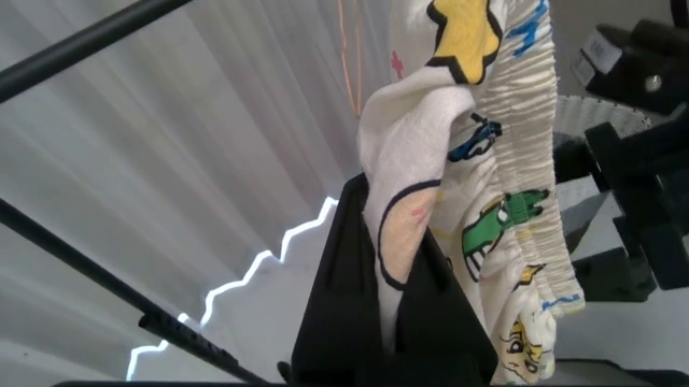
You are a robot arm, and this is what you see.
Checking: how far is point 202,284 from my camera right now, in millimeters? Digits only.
1483

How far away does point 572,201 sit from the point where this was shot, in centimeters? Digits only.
88.6

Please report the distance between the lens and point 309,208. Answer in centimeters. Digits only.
162.2

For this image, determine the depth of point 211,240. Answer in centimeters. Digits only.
140.3

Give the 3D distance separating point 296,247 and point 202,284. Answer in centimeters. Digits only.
42.1

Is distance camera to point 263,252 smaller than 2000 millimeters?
yes

